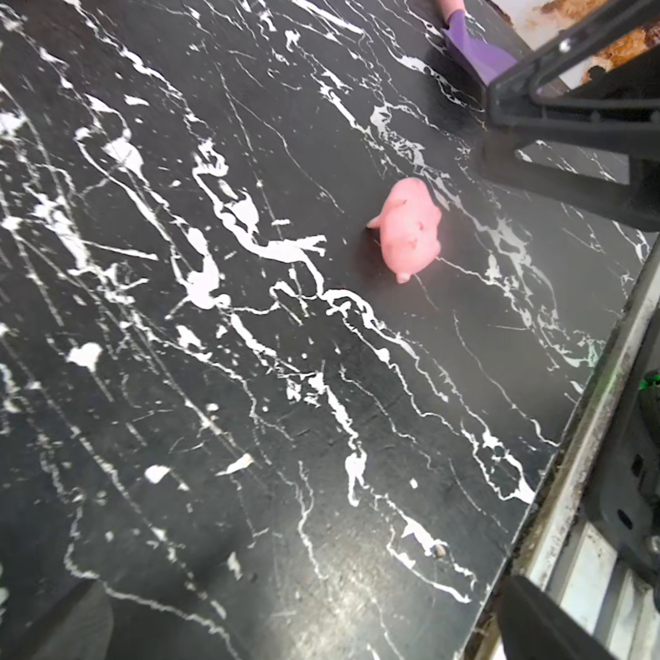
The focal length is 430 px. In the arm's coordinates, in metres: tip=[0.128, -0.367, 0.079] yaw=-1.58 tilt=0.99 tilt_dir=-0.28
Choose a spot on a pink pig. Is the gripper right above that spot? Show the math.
Pink pig: pixel (407, 222)
Where the gripper would land: (235, 595)
Offset right in the picture ≈ 0.072 m
Offset up in the picture ≈ 0.163 m
Picture right, in the arm's axes = (cos(yaw), sin(yaw)) = (cos(-1.58), sin(-1.58)) = (-0.009, -1.000)
Picture up, in the arm's axes = (-sin(yaw), cos(yaw)) = (1.000, -0.009)
Move = offset right * picture right + offset up * picture up = 0.072 * (-0.009, -1.000) + 0.163 * (1.000, -0.009) = (0.162, -0.073) m
Target = tip + move = (0.128, -0.367) + (0.162, -0.073) = (0.290, -0.440) m
Length of the move = sqrt(0.162^2 + (-0.073)^2) = 0.178 m
Lined up (within 0.02 m)? 0.178 >= 0.02, so no
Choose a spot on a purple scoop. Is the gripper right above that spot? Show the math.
Purple scoop: pixel (488, 60)
Where the gripper would land: (235, 595)
Offset right in the picture ≈ 0.179 m
Offset up in the picture ≈ 0.367 m
Picture right, in the arm's axes = (cos(yaw), sin(yaw)) = (cos(-1.58), sin(-1.58)) = (-0.009, -1.000)
Picture up, in the arm's axes = (-sin(yaw), cos(yaw)) = (1.000, -0.009)
Move = offset right * picture right + offset up * picture up = 0.179 * (-0.009, -1.000) + 0.367 * (1.000, -0.009) = (0.365, -0.182) m
Target = tip + move = (0.128, -0.367) + (0.365, -0.182) = (0.493, -0.549) m
Length of the move = sqrt(0.365^2 + (-0.182)^2) = 0.408 m
Lined up (within 0.02 m)? 0.408 >= 0.02, so no
